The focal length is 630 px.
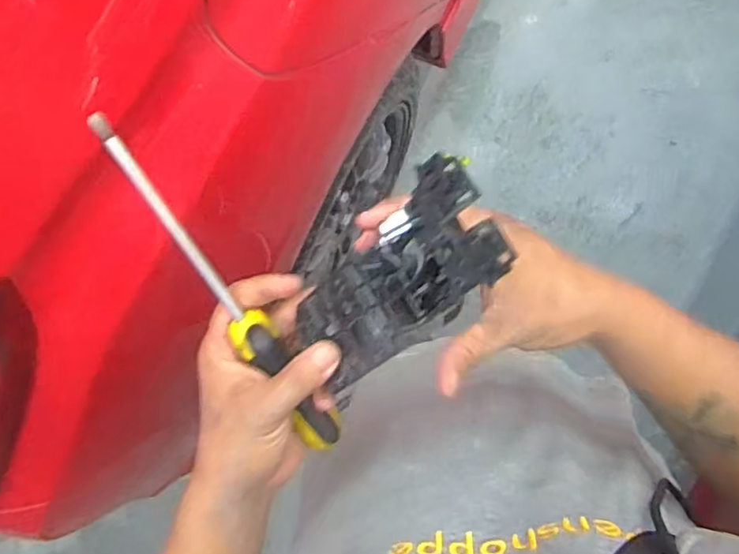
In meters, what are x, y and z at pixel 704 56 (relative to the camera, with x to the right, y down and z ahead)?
(0.800, -0.527, 1.446)

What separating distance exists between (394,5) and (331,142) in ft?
0.80

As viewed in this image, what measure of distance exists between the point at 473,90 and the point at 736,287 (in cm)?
76.6

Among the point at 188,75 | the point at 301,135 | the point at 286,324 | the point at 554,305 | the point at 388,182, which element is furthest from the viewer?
the point at 388,182

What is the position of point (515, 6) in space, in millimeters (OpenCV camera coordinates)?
(363, -668, 1526)

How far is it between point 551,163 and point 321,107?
679 millimetres

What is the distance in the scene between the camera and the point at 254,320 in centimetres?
40.2

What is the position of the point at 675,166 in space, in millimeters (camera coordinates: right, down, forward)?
(733, -264, 1456)

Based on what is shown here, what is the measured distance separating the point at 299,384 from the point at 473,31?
1.32m

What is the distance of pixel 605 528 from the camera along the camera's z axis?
31.7 centimetres

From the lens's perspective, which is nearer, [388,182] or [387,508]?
[387,508]

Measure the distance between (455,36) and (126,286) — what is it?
2.911 feet

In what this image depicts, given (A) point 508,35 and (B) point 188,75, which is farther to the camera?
(A) point 508,35

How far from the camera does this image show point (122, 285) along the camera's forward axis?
0.60 m

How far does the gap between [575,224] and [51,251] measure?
1222 millimetres

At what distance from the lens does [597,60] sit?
4.890 ft

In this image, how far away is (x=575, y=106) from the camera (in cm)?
147.5

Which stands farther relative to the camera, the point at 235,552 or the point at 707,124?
the point at 707,124

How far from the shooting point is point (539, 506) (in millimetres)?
352

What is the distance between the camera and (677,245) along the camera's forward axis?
4.685ft

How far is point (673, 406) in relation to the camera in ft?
1.31

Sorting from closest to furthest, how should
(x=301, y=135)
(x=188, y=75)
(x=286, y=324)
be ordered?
(x=286, y=324) < (x=188, y=75) < (x=301, y=135)

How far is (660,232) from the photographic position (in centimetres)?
144.3
